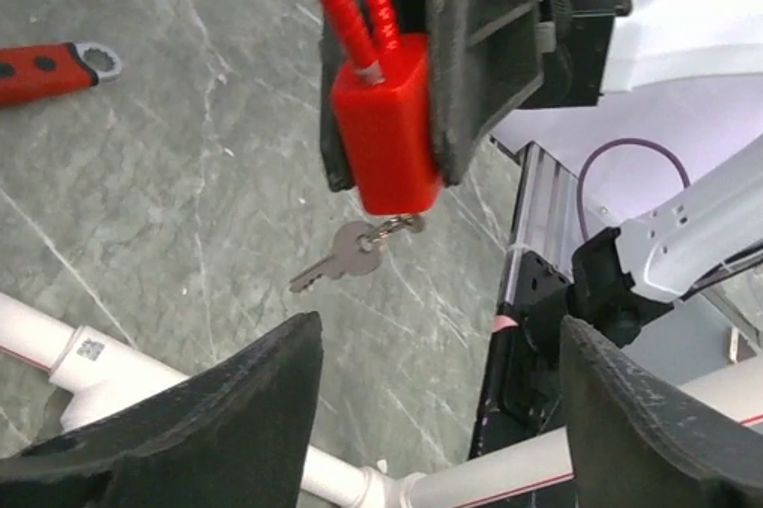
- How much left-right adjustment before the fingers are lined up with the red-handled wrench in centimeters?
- It comes to 28.1 cm left.
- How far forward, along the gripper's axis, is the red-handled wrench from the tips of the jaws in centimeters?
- Roughly 24.6 cm ahead of the tips.
